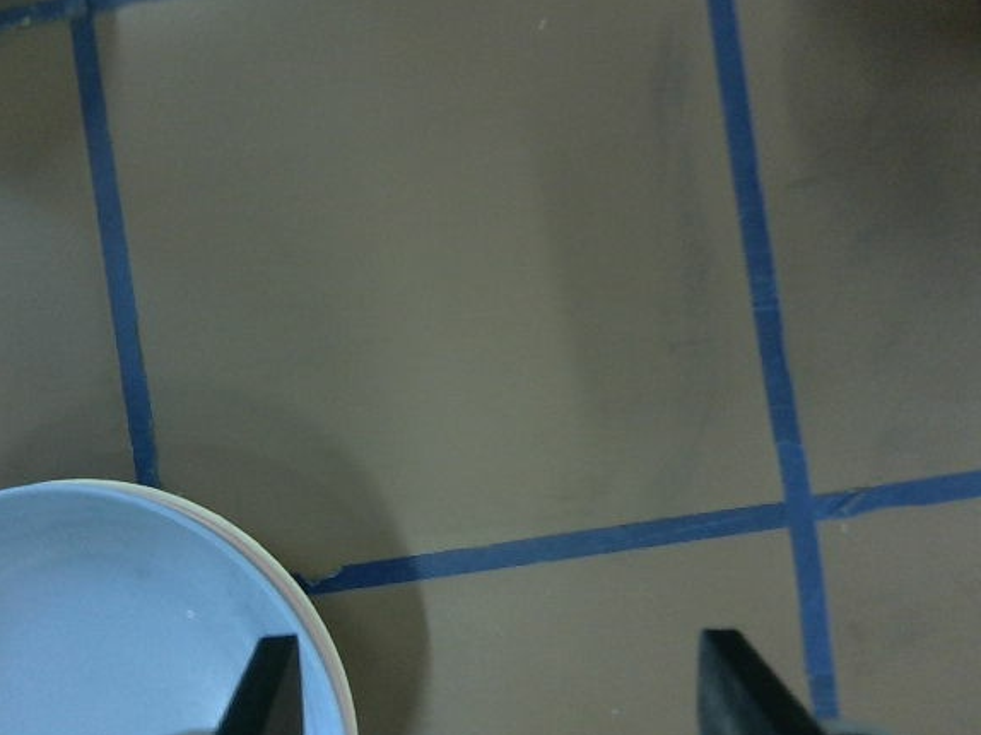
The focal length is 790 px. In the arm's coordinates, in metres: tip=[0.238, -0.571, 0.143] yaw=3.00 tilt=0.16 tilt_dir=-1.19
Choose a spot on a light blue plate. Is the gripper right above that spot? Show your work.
Light blue plate: at (76, 624)
Going straight down, the gripper lands at: (502, 546)
Error right in the picture: about -0.166 m
Error up in the picture: about -0.029 m
Picture right, in the arm's axes = (cos(yaw), sin(yaw)) = (cos(3.00), sin(3.00)) = (-0.990, 0.141)
Picture up, in the arm's axes = (-sin(yaw), cos(yaw)) = (-0.141, -0.990)
Move = error right * picture right + error up * picture up = -0.166 * (-0.990, 0.141) + (-0.029) * (-0.141, -0.990) = (0.168, 0.005) m
New position = tip + move = (0.238, -0.571) + (0.168, 0.005) = (0.406, -0.566) m
Distance to move = sqrt(0.168^2 + 0.005^2) = 0.168 m
Lined up (within 0.02 m)? 0.168 >= 0.02, so no
